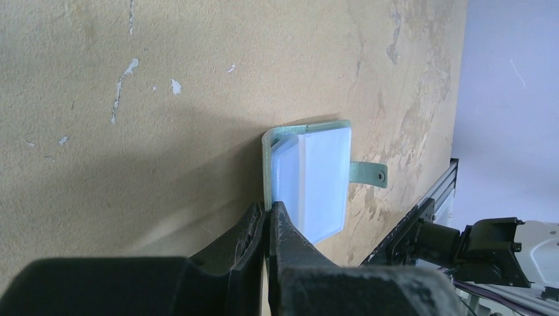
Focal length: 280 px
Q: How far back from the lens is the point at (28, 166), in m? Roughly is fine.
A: The point at (28, 166) sits about 0.10m away.
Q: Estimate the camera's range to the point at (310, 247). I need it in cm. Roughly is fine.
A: 9cm, roughly.
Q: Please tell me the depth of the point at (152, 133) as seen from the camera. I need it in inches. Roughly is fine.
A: About 5in from the camera.
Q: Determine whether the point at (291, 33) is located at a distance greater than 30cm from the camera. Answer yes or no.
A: No.
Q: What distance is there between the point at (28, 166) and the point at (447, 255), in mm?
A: 474mm
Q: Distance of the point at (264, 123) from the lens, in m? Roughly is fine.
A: Roughly 0.19m.
